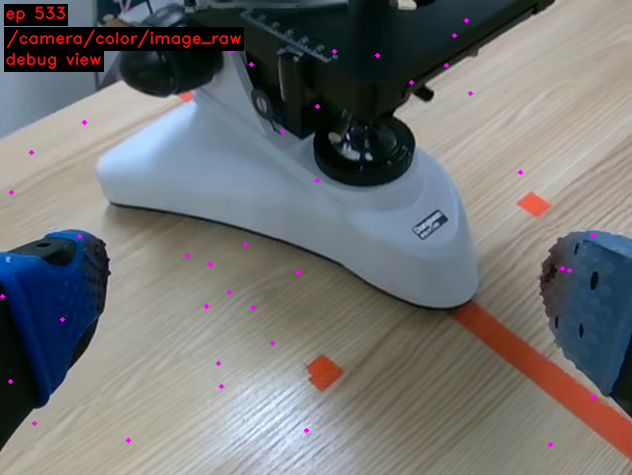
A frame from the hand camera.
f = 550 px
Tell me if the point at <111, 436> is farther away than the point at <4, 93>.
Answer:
no
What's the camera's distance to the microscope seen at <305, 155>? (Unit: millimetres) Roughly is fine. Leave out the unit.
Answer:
357
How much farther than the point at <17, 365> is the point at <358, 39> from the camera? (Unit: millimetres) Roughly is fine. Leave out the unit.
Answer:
155
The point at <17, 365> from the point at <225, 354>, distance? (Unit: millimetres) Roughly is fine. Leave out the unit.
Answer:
267
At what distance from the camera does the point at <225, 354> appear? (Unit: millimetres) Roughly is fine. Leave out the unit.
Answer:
347
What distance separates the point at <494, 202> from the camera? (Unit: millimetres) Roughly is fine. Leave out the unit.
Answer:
427
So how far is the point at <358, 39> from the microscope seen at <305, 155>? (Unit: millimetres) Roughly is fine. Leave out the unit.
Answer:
123
